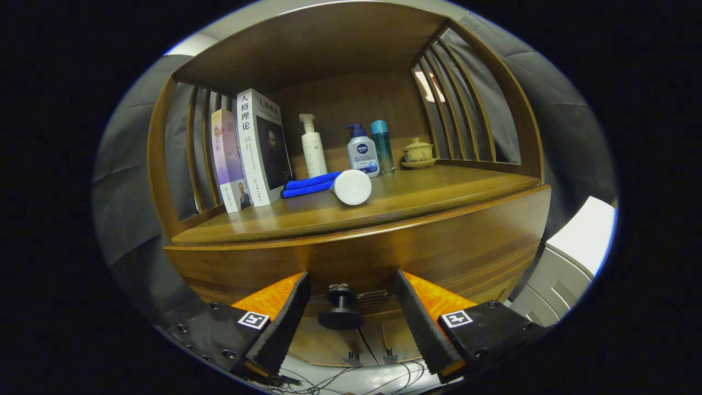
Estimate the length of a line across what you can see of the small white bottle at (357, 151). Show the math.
Real size ≈ 6.0 cm
Edge pixels: (347, 153), (375, 148)
Size in the image = √((375 - 347)² + (153 - 148)²) = 28 px
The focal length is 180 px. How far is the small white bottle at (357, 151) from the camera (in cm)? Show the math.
Distance from the camera = focal length · real size / size in the image = 180 · 6.0 / 28 = 38.6 cm
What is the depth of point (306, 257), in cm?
13.4
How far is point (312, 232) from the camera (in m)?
0.143
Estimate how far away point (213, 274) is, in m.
0.141
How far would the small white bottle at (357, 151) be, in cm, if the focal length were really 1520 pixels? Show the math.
Distance from the camera = focal length · real size / size in the image = 1520 · 6.0 / 28 = 325.7 cm
